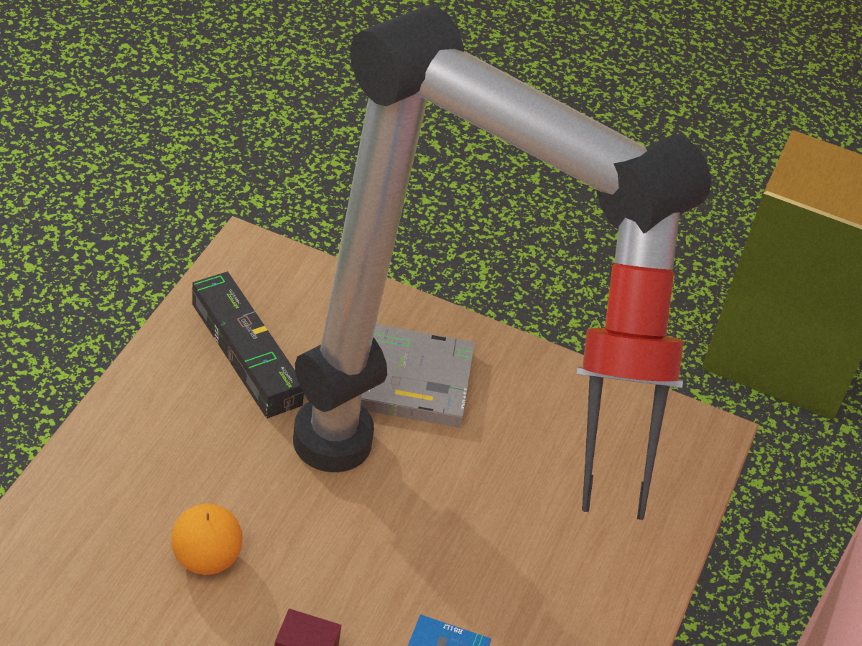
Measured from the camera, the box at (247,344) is 6 feet away.
